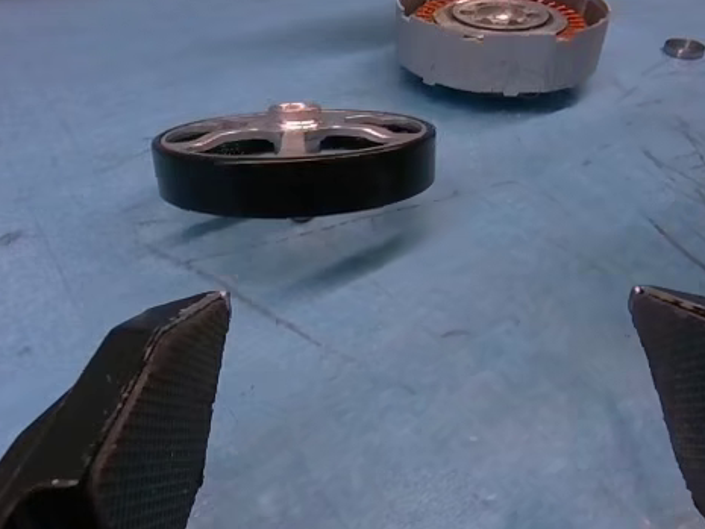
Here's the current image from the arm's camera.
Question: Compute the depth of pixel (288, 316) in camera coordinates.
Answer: 16.7 centimeters

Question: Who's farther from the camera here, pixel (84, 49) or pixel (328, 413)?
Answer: pixel (84, 49)

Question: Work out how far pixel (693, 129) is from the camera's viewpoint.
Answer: 25.1 centimeters

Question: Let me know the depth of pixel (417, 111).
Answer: 27.0 centimeters

